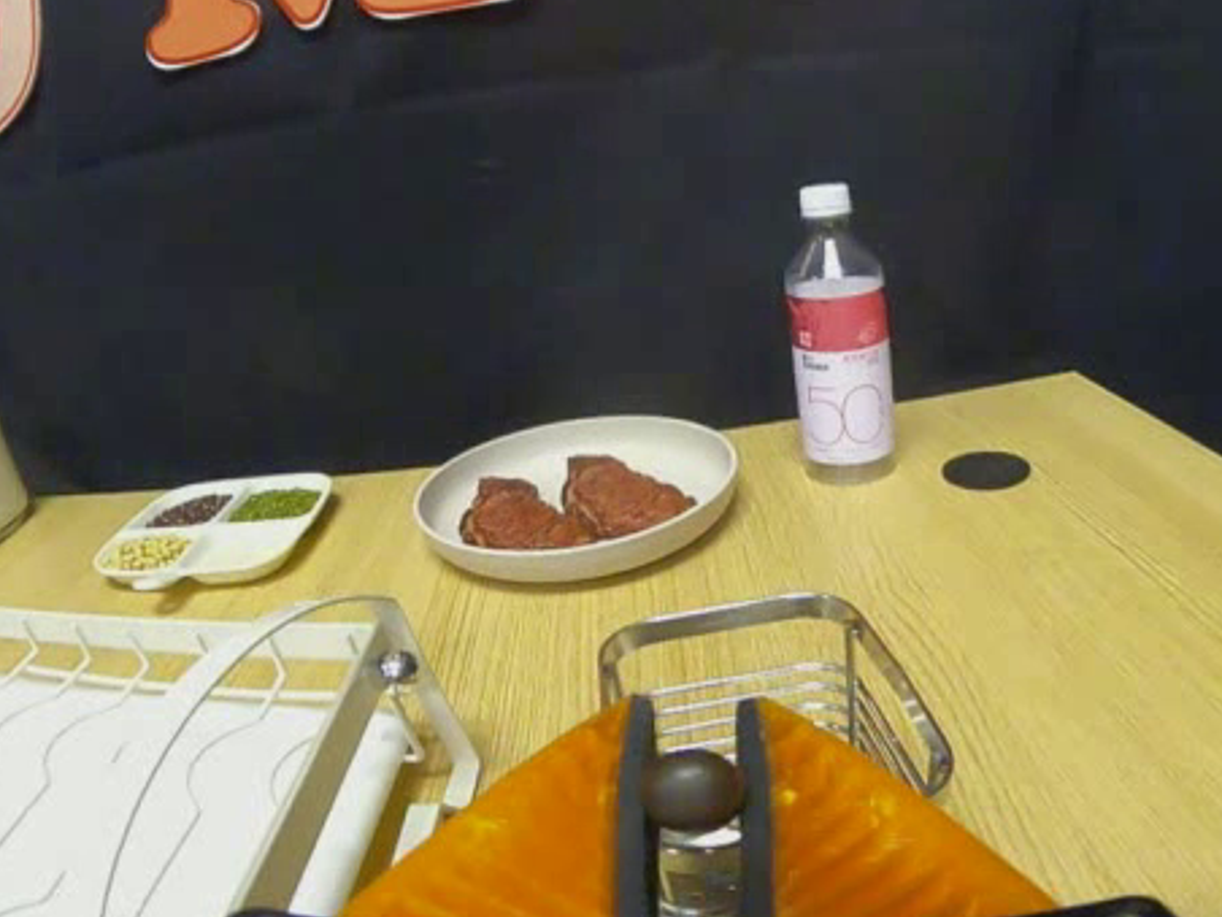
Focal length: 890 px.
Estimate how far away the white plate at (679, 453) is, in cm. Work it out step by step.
Actual size ~ 18.2 cm
Edges: (419, 526), (737, 474)
Size in the image = sqrt((737 - 419)**2 + (526 - 474)**2) = 322 px
Depth = focal length * actual size / size in the image = 890 * 18.2 / 322 = 50.3 cm
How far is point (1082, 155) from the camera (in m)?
0.628
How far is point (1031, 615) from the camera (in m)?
0.329
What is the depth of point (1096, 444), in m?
0.484
